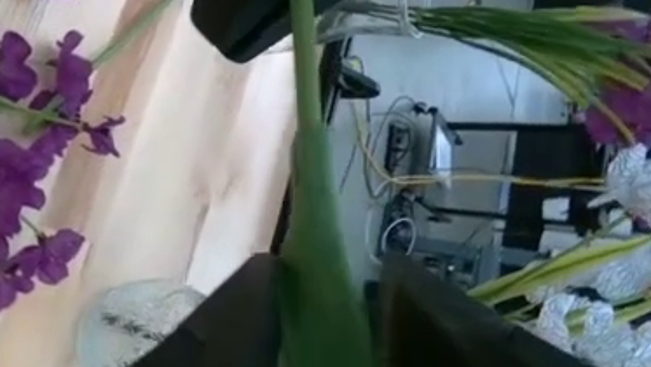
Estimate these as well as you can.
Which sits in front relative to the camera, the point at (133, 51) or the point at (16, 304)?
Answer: the point at (16, 304)
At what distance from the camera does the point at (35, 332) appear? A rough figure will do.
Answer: 30 centimetres
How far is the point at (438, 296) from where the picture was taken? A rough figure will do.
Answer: 9 centimetres
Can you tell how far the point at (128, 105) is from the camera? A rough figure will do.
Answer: 34 centimetres
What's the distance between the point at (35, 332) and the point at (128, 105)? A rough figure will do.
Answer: 14 centimetres
